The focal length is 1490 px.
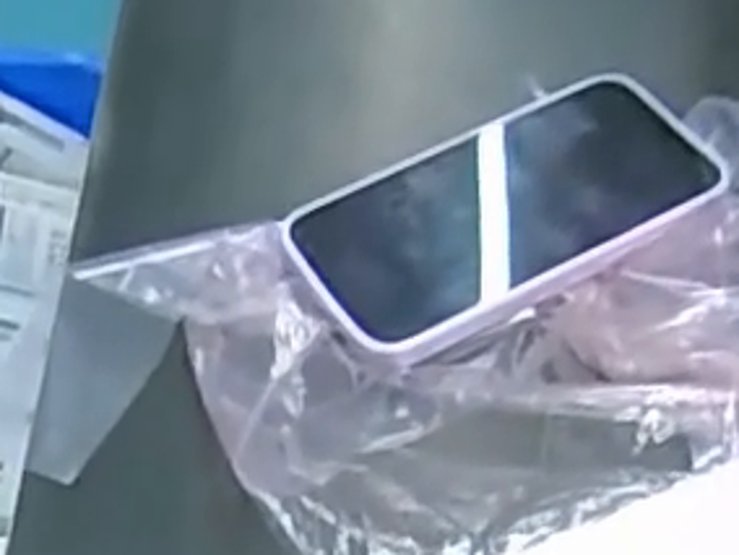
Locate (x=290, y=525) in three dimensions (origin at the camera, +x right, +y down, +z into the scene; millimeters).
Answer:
(-23, 70, 420)

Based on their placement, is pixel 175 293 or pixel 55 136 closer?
pixel 175 293

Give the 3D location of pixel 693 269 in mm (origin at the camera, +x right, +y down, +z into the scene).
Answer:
(107, -3, 489)

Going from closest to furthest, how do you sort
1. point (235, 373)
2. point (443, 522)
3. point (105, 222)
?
1. point (443, 522)
2. point (235, 373)
3. point (105, 222)

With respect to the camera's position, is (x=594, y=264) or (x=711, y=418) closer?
(x=711, y=418)

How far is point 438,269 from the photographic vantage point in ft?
1.633

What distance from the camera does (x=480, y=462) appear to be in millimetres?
450

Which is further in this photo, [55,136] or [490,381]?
[55,136]

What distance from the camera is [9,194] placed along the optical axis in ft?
3.495

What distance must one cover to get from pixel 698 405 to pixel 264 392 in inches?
5.26

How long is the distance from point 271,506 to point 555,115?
0.201 m

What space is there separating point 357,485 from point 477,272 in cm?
9.2

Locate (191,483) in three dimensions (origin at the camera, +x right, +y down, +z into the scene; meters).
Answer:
(-0.054, 0.062, 0.450)

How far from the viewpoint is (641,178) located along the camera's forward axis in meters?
0.517

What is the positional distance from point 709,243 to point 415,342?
102mm

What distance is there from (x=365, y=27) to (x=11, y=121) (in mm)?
648

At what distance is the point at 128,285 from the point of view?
510 millimetres

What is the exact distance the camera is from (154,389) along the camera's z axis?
47.9 cm

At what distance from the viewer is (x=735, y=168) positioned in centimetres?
52.6

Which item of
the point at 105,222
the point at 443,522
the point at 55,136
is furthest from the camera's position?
the point at 55,136

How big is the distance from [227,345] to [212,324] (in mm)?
12

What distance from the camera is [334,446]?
45.0cm

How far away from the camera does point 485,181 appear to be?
0.527m
